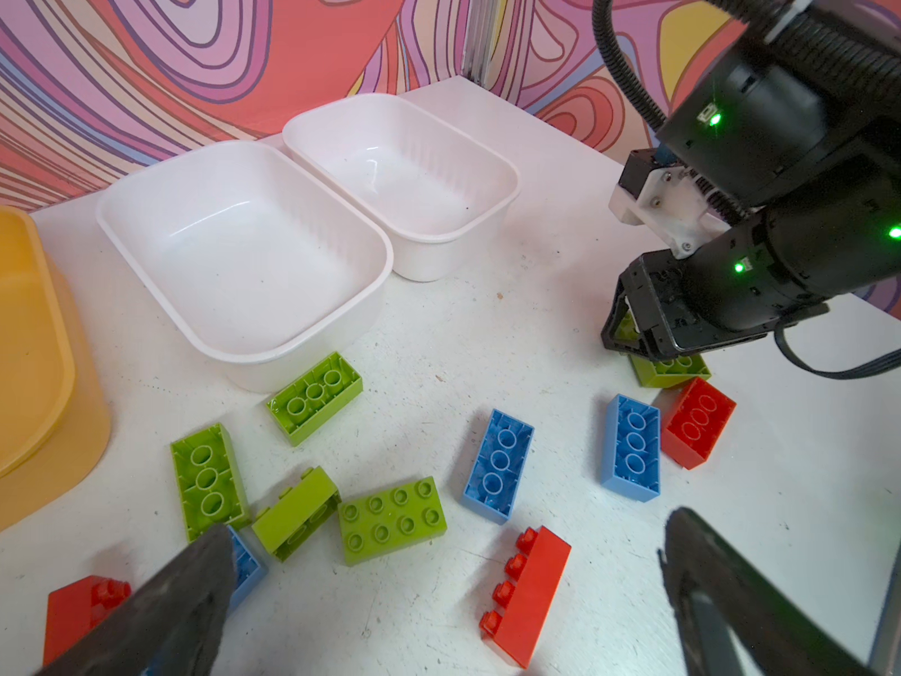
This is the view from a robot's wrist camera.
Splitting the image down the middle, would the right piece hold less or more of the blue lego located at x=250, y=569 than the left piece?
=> Less
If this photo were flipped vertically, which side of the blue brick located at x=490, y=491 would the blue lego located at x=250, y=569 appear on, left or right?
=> Left
